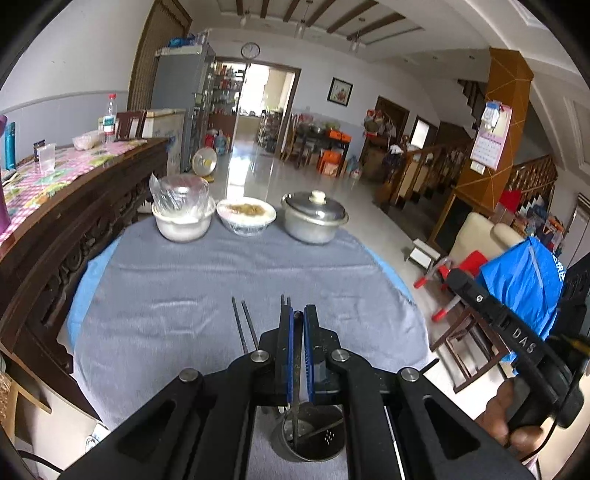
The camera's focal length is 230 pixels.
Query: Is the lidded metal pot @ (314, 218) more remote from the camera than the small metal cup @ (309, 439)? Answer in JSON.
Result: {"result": true}
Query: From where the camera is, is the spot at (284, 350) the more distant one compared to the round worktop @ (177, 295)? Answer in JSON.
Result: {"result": false}
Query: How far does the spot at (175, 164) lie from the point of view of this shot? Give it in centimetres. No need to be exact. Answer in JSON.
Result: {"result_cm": 215}
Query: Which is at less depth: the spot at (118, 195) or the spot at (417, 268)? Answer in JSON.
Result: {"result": "spot at (118, 195)"}
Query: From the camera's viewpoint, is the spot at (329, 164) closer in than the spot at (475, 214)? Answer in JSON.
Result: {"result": false}
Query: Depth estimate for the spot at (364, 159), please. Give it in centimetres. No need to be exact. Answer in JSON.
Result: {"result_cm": 471}
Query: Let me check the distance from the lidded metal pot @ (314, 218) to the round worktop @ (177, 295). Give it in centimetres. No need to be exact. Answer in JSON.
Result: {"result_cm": 42}
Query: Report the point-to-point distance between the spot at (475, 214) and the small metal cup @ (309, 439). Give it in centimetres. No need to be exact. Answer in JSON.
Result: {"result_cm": 205}
